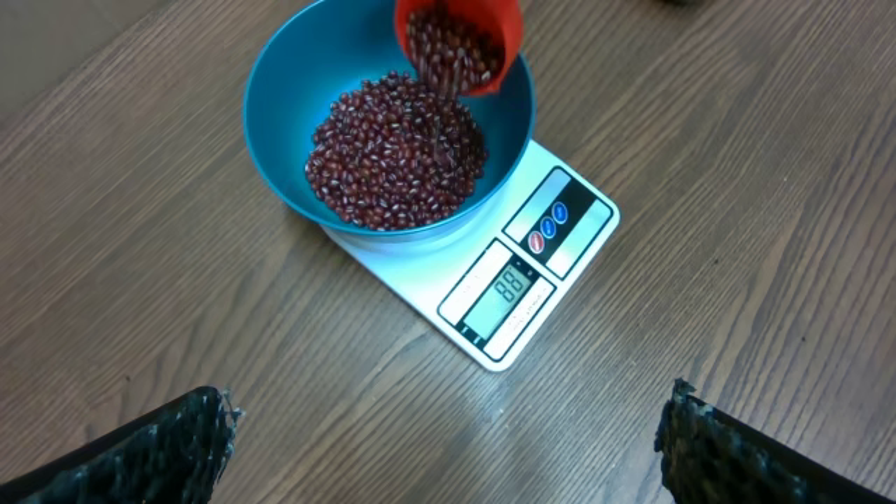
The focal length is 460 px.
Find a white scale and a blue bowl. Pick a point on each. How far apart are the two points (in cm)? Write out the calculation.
White scale: at (486, 270), depth ≈ 31.3 cm
Blue bowl: at (331, 49), depth ≈ 30.2 cm
Offset across the image ≈ 18.1 cm
Depth offset = 31.3 - 30.2 = 1.1 cm
Total distance = √(offset across the image² + depth offset²) = √(18.1² + 1.1²) = 18.1 cm
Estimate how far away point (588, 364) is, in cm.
31.5
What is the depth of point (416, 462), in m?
0.297
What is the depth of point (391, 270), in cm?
31.1
